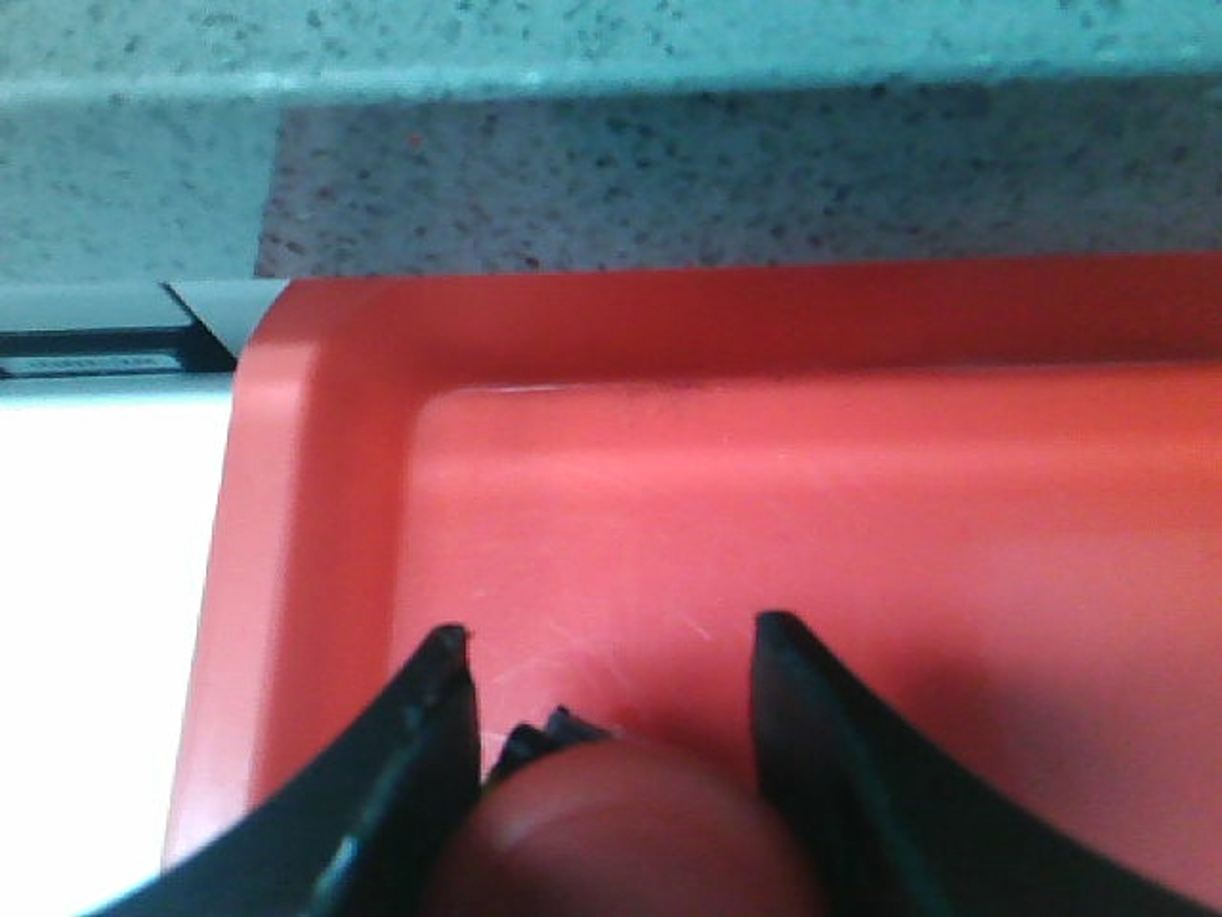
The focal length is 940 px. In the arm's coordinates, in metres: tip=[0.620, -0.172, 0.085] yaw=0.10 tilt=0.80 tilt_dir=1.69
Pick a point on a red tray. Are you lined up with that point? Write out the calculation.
Red tray: pixel (957, 463)
Where the gripper would land, going straight down: (637, 751)
Gap right in the image: about 0.063 m
Gap up in the image: about 0.051 m
Image right, in the arm's axes = (cos(yaw), sin(yaw)) = (cos(0.10), sin(0.10)) = (0.995, 0.100)
Image up, in the arm's axes = (-sin(yaw), cos(yaw)) = (-0.100, 0.995)
Move = gap right * image right + gap up * image up = 0.063 * (0.995, 0.100) + 0.051 * (-0.100, 0.995) = (0.058, 0.057) m
Goal = tip + move = (0.620, -0.172) + (0.058, 0.057) = (0.678, -0.115) m
Distance to move = sqrt(0.058^2 + 0.057^2) = 0.081 m
Lined up (within 0.02 m)? 0.081 >= 0.02, so no
